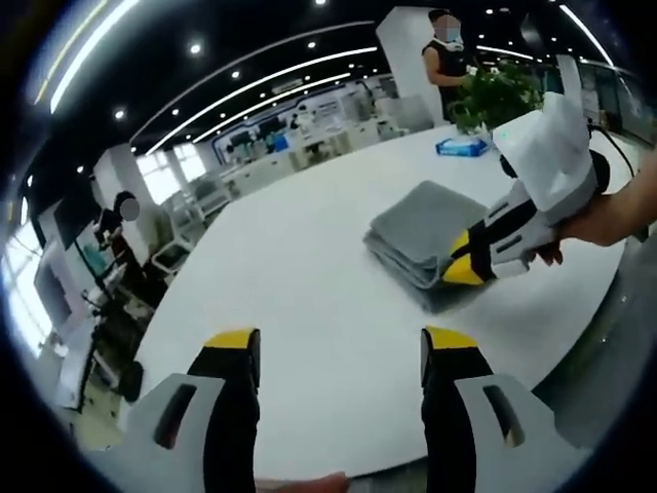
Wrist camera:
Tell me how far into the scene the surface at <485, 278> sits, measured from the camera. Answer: 16 cm
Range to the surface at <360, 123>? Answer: 247 cm
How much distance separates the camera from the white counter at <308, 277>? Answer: 36 cm
